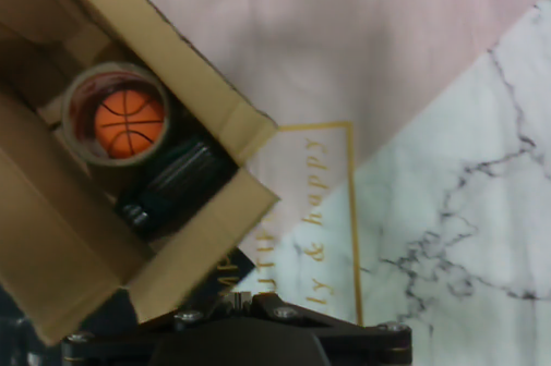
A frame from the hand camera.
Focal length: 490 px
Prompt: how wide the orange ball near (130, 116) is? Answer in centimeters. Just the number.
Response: 5.3

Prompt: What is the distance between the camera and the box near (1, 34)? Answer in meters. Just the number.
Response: 0.368

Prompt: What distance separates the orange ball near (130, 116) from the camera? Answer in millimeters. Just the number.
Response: 386

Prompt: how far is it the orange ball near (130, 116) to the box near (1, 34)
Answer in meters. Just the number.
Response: 0.110

